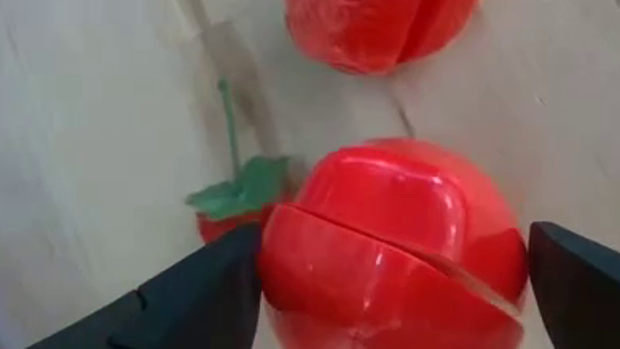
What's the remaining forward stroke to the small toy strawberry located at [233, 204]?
23 mm.

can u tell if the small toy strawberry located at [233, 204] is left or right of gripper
Left.

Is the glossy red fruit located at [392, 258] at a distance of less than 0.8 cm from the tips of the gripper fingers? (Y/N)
N.

